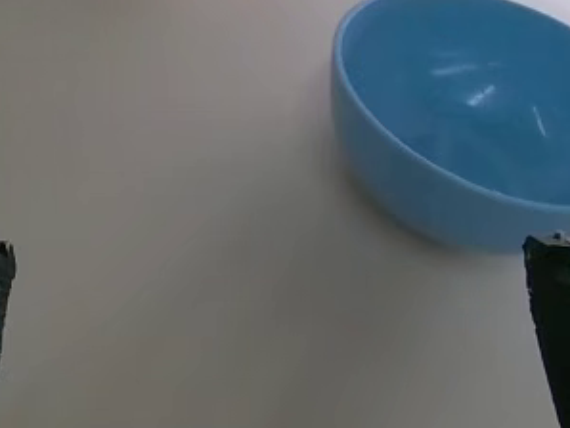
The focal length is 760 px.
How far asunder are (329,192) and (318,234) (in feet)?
0.08

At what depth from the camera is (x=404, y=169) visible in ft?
0.81

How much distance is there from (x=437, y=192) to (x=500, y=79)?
11.6 centimetres

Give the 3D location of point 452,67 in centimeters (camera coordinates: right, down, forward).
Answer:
(7.2, -6.4, 33.4)

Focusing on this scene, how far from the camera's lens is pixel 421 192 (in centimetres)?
25.1

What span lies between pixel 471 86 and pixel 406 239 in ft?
0.28

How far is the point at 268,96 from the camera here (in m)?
0.33

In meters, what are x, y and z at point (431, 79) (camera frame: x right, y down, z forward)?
(0.062, -0.058, 0.331)

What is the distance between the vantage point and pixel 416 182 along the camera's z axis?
0.25 m

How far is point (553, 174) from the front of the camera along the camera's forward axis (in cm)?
32.1

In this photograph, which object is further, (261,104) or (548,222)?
(261,104)

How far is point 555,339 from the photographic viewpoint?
0.308 ft

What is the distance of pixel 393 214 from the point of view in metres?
0.30

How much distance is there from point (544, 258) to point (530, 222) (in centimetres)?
15.0

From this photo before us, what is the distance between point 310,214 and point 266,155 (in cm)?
3.2

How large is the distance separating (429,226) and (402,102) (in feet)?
0.26

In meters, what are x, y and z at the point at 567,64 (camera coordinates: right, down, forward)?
(0.119, -0.064, 0.330)

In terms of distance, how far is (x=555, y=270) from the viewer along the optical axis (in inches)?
3.75

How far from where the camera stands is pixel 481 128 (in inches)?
13.14
